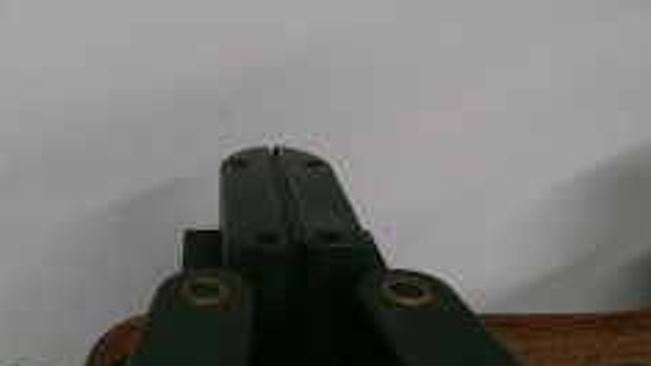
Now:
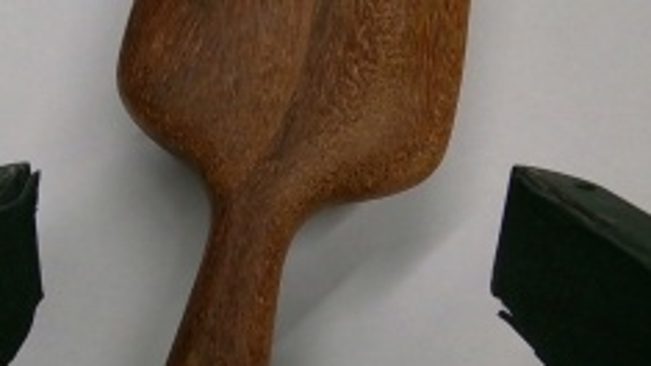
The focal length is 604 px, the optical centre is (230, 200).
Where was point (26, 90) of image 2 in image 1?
[462, 240]
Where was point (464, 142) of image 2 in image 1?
out of view
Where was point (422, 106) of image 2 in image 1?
out of view
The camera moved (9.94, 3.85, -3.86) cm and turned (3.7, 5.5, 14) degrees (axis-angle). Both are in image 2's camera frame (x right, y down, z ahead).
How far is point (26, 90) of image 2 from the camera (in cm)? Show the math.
In image 1: (462, 240)
Lens distortion: small
Without the rotation = (462, 240) rotated by (-3.7, -5.5, -14) degrees = (406, 228)
Shift in x = 406 − 26 = 380 px
Pixels from centre = 406 − 230 = 176 px
Depth = (focal length × move right − pixels from centre × move ahead) / shift = (604 × 9.94 − 176 × (-3.86)) / 380 = (6003.76 − (-679.36)) / 380 = 6683.12 / 380 = 17.6 cm
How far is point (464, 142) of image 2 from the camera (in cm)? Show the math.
In image 1: out of view, so can't triangulate
Depth by eye ≈ 18.0 cm
